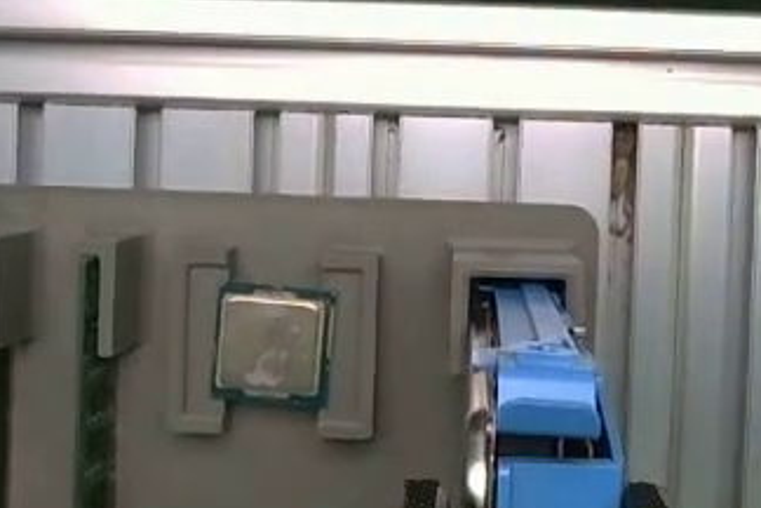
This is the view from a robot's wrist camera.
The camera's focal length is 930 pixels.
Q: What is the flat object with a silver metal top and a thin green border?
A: It is a computer processor chip.
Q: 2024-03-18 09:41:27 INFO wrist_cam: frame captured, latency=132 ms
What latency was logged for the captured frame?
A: 132 ms
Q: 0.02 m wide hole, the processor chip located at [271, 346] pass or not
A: no
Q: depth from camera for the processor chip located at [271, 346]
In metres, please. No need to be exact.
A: 0.29
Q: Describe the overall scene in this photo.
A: A grey tray with raised holders carries electronic parts, including a processor and a narrow green circuit board on the left. A bright blue part with a shiny metal side sits at the right. Behind the tray is a silvery surface of ridged metal profiles.
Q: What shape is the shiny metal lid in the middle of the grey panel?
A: Square with rounded corners
